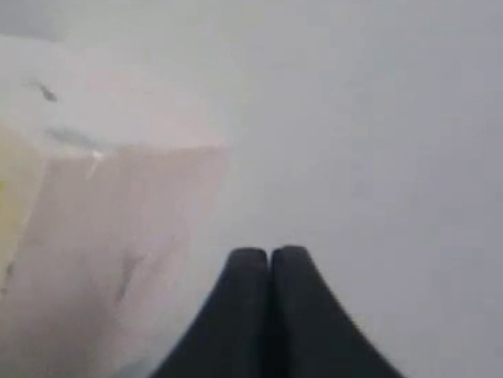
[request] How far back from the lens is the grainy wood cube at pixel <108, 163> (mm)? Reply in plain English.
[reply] About 165 mm from the camera.
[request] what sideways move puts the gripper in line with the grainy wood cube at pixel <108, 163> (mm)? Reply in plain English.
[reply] Just about 38 mm left.
